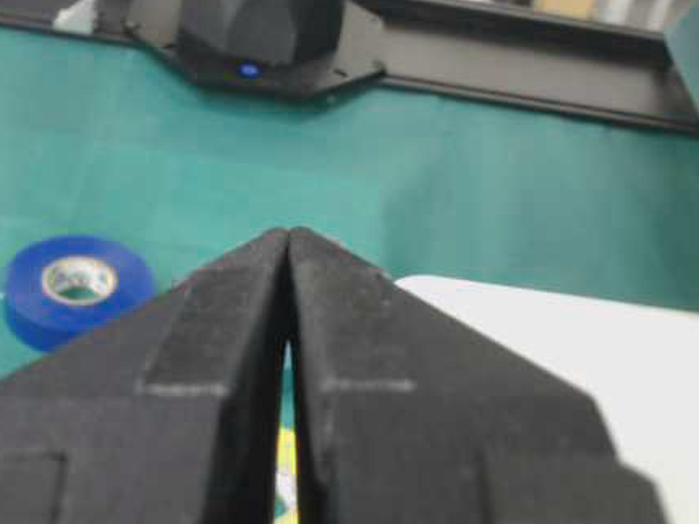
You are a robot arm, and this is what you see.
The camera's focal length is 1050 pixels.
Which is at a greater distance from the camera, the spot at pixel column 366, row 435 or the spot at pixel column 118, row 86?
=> spot at pixel column 118, row 86
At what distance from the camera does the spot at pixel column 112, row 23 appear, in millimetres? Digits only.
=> 808
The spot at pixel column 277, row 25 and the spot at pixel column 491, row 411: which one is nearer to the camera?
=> spot at pixel column 491, row 411
